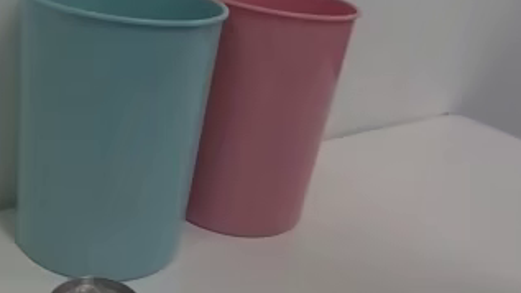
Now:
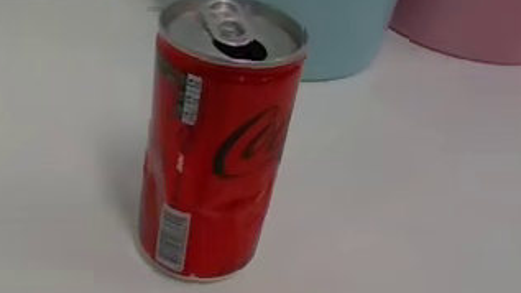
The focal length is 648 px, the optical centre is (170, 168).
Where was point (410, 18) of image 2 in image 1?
[197, 212]
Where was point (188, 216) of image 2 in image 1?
out of view
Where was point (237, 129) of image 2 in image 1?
out of view
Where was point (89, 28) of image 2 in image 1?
out of view
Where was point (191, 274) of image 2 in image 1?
out of view
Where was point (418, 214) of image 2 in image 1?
out of view
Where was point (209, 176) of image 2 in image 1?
out of view
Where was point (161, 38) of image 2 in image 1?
out of view
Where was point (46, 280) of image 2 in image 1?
out of view
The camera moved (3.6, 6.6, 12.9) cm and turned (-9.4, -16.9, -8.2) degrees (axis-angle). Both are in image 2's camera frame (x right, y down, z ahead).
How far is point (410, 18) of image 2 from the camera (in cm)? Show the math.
Match in image 1: (197, 212)
Lens distortion: small
Without the rotation = (197, 212) rotated by (9.4, 16.9, 8.2) degrees = (398, 122)
Parallax in y = 122 - 18 = 104 px
Pixels from centre = 122 - 168 = -46 px
Depth = (focal length * move down - pixels from centre * move ahead) / parallax = (648 * 6.6 - (-46) * 12.9) / 104 = (4276.8 - (-593.4)) / 104 = 4870.2 / 104 = 46.8 cm
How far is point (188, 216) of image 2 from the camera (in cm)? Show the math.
Match in image 1: out of view, so can't triangulate
Depth: about 24.3 cm
